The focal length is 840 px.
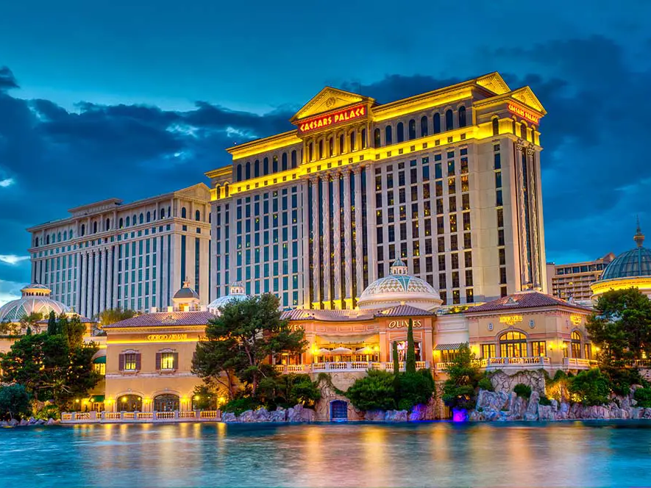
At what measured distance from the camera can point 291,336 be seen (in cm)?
7476

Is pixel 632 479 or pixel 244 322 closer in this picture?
pixel 632 479

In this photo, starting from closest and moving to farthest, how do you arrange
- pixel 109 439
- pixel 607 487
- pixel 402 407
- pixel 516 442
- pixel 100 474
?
pixel 607 487
pixel 100 474
pixel 516 442
pixel 109 439
pixel 402 407

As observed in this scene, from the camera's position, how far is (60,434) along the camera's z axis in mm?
60654

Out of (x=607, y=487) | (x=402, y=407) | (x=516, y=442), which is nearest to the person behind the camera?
(x=607, y=487)

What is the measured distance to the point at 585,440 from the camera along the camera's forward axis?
4540 centimetres

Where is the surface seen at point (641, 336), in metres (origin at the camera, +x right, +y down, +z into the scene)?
(26.72, 7.82, 70.93)

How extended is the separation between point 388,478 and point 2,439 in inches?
1413

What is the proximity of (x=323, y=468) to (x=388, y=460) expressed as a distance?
12.7ft

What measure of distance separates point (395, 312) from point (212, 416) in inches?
766

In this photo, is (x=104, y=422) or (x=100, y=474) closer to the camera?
(x=100, y=474)

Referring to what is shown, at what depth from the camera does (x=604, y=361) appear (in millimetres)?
71448

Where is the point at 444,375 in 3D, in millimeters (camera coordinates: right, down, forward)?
(10322, 11378, 72638)

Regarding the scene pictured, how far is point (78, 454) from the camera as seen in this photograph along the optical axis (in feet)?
143

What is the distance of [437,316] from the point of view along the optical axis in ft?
254

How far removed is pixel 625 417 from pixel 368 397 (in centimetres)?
2121

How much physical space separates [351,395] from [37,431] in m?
25.2

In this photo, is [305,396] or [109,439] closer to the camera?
[109,439]

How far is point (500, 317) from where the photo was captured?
239 feet

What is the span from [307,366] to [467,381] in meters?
14.8

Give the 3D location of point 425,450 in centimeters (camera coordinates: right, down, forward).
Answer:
(494, 1018, 4138)

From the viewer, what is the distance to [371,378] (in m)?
70.5

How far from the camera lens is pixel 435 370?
7364 cm
